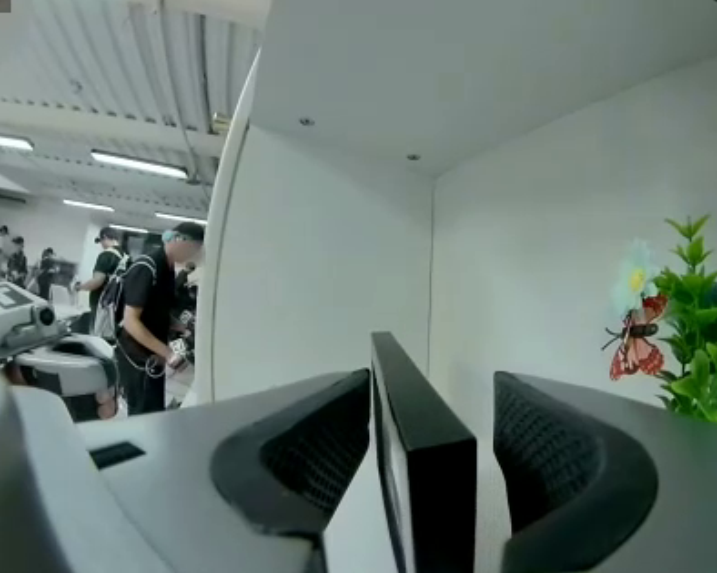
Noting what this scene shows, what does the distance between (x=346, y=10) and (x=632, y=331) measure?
0.232 meters

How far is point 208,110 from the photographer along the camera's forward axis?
2.393m

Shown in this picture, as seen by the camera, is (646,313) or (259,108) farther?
(259,108)

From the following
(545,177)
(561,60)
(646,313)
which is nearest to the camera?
(646,313)

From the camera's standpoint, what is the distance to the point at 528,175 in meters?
0.206

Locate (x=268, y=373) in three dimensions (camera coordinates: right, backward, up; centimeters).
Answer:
(-9.1, -27.9, -8.7)

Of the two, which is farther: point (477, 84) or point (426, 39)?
point (477, 84)

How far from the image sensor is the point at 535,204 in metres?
0.201

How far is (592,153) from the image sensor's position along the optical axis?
5.75 inches

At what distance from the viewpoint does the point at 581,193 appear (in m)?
0.160

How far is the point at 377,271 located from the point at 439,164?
0.500 feet

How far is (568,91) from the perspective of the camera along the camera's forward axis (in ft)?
0.452

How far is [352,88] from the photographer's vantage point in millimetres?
197

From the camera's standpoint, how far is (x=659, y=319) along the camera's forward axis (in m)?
0.067

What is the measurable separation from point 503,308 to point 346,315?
16.4cm

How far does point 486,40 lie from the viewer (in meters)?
0.121

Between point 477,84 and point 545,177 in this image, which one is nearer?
point 477,84

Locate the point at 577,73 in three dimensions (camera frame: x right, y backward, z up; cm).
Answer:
(15.0, -11.8, 15.3)

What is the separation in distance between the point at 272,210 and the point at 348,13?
19.2 cm

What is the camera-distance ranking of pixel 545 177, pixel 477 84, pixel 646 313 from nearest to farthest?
pixel 646 313, pixel 477 84, pixel 545 177

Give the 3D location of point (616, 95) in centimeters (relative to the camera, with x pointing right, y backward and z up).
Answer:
(19.1, -11.8, 14.5)

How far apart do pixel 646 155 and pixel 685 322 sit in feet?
0.452

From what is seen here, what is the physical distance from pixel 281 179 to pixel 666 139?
34.1 cm
